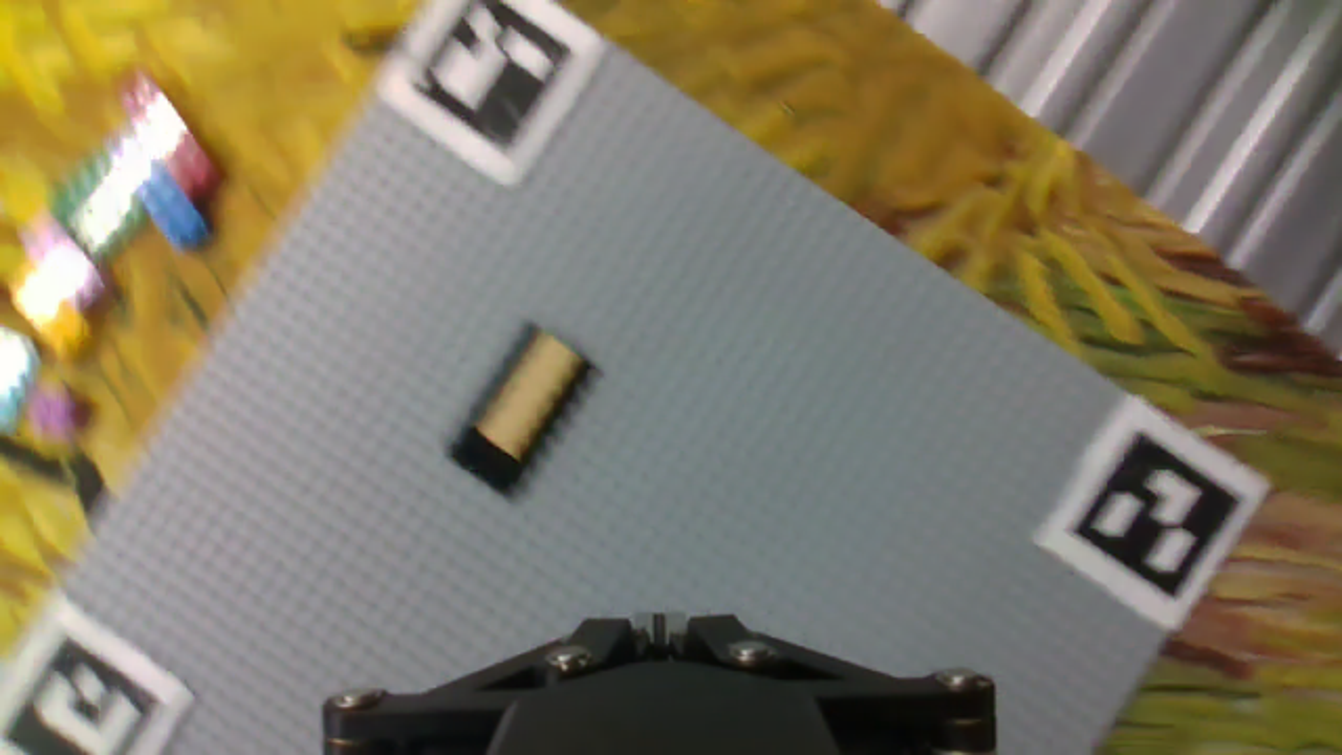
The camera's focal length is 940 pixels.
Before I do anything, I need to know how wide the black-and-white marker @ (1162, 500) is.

It's about 2.7 in across.

